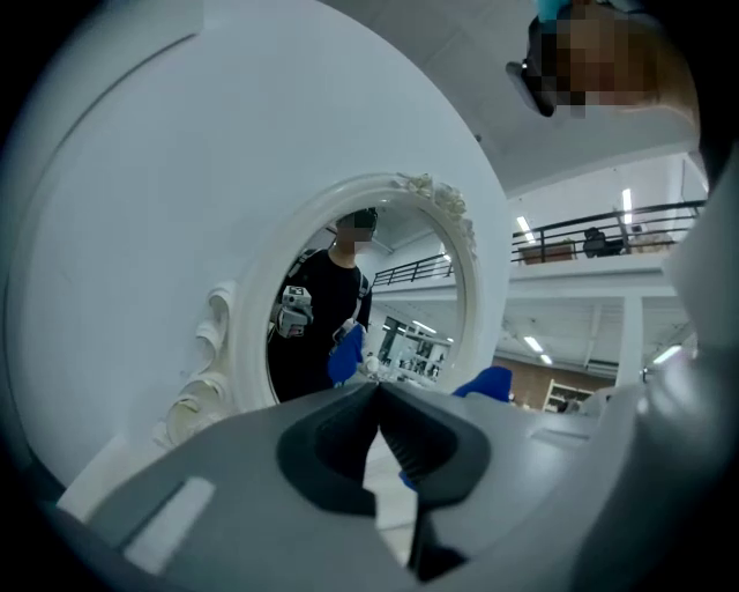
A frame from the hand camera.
<question>In this picture, how far from the camera is pixel (328,422)?</question>
<answer>roughly 64mm</answer>
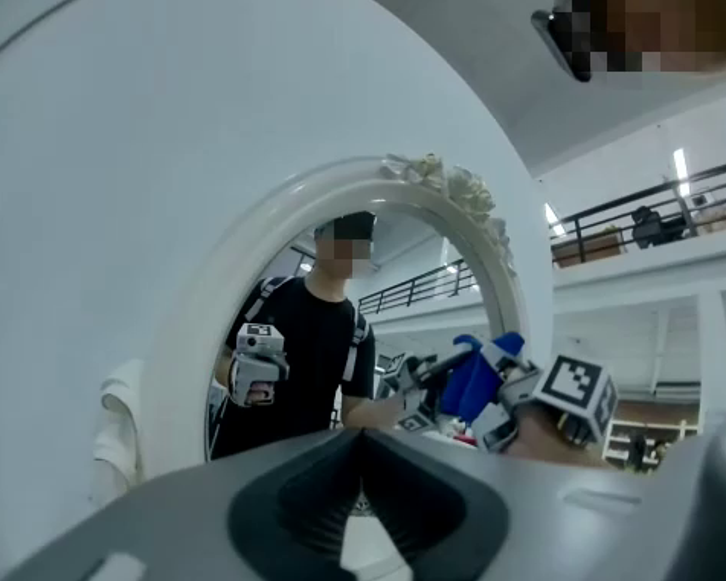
<question>In this picture, how far from the camera is pixel (464,403)?</question>
<answer>roughly 297mm</answer>
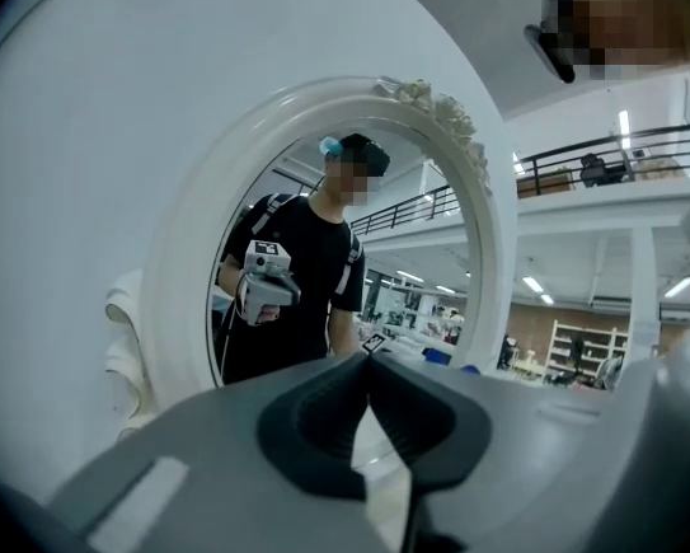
<question>In this picture, how far from the camera is pixel (370,88)?</question>
<answer>roughly 178mm</answer>
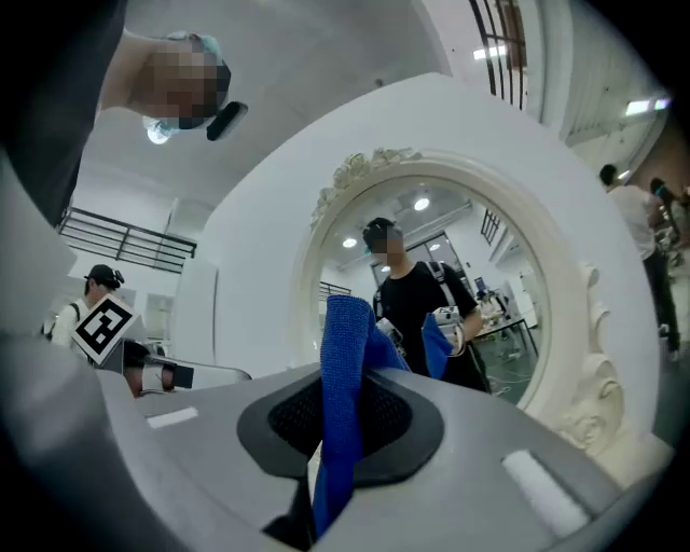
<question>In this picture, how far from the camera is pixel (236,411)?</question>
<answer>roughly 42mm</answer>
